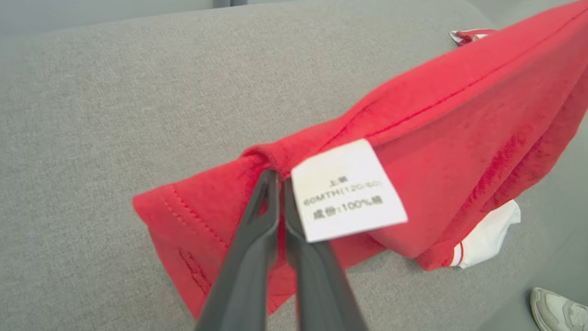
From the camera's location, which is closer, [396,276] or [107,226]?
[107,226]

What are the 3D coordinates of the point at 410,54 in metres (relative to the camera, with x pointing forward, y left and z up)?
(0.435, -0.169, 0.162)

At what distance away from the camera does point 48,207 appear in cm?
20.8

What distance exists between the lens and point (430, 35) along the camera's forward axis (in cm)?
47.6

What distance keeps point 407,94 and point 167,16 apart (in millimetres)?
333

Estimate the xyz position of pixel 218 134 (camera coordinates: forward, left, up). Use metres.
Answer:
(0.280, 0.074, 0.031)

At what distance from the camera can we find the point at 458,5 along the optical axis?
56.2 cm

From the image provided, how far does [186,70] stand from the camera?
30.3 centimetres

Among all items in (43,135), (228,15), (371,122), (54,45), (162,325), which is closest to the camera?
(371,122)

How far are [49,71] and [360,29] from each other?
39.2cm

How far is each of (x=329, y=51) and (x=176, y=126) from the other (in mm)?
225

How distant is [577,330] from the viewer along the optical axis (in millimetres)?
700

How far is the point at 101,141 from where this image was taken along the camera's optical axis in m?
0.242

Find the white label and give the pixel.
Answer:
[346, 190]

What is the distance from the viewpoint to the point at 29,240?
19.6cm

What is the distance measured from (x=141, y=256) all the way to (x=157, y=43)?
23.2cm

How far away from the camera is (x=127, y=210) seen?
22.6 centimetres

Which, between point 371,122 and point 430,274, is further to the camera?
point 430,274
